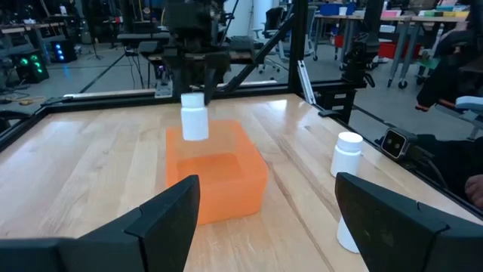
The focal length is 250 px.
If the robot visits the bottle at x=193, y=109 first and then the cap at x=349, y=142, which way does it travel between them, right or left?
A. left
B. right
B.
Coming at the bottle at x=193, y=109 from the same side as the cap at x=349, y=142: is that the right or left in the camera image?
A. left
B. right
B.
